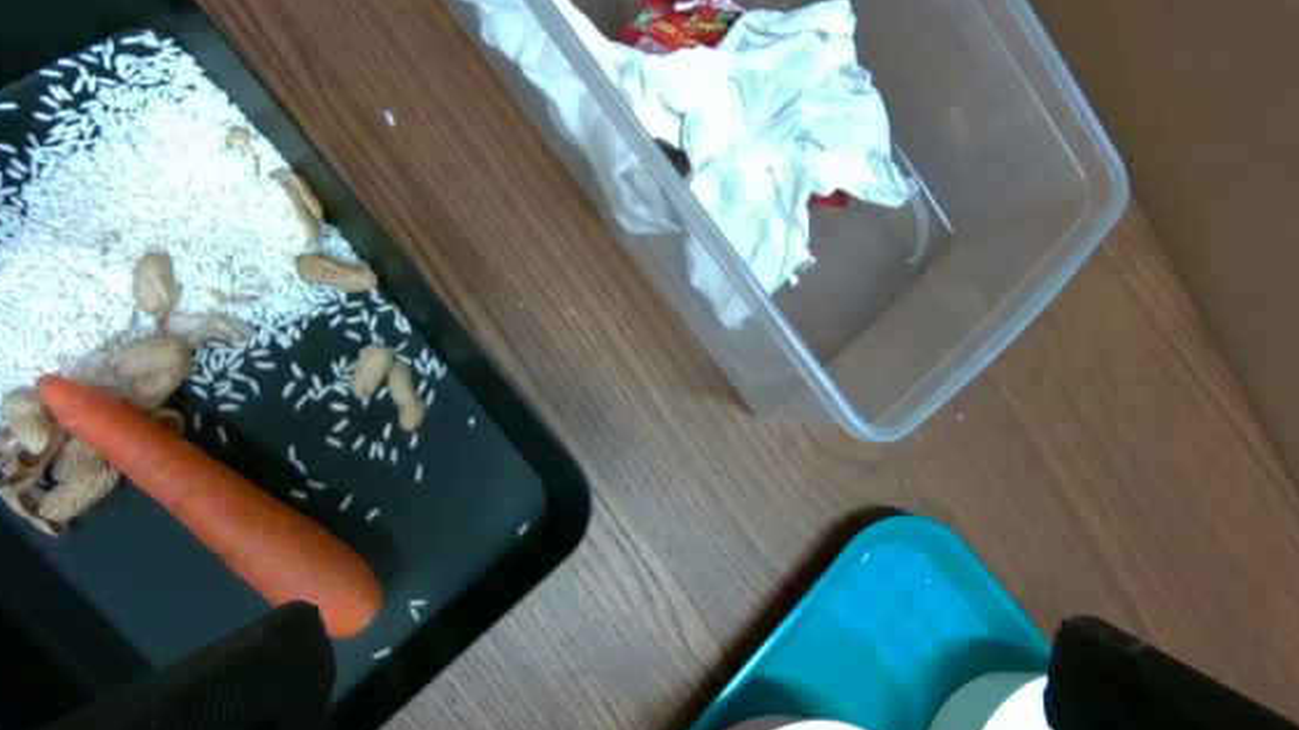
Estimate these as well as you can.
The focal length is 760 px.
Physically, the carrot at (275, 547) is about 13.8 cm in length.
